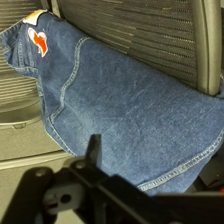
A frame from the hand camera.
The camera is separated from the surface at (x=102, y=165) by 0.467 metres.
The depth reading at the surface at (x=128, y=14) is 0.317 metres.
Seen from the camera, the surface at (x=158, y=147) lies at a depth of 0.339 metres.
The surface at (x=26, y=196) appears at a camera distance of 0.094 metres.
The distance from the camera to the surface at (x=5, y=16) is 0.663 metres.
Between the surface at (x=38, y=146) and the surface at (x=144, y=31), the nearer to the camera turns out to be the surface at (x=144, y=31).
